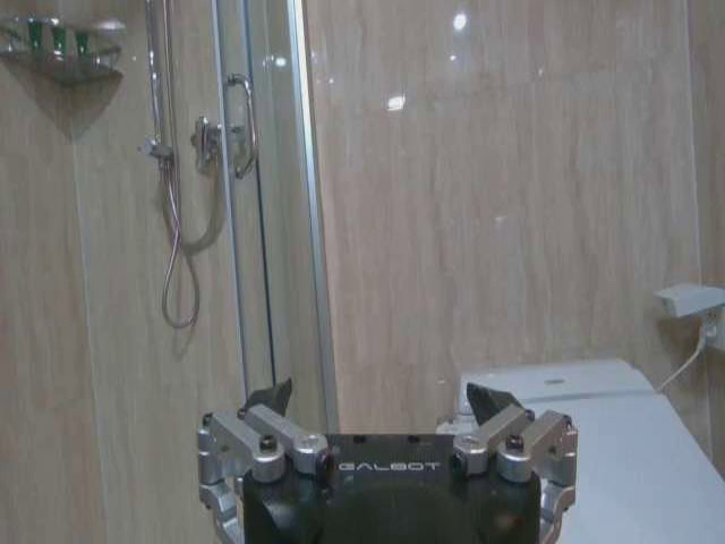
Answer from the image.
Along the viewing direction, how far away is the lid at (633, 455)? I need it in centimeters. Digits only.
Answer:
65.2
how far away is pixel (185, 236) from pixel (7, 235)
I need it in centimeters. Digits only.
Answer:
45.6
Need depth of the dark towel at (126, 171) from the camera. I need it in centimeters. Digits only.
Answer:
dark towel not visible
